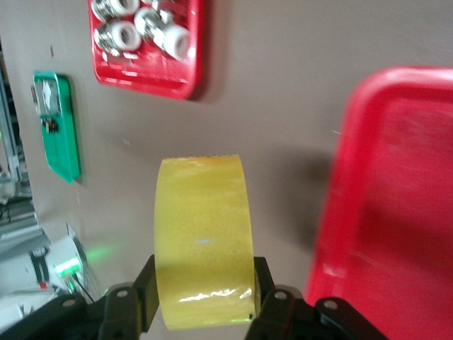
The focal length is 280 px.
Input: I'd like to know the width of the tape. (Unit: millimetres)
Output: 48
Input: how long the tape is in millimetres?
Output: 92
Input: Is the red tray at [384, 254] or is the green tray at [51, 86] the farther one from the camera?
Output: green tray
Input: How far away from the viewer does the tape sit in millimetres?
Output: 134
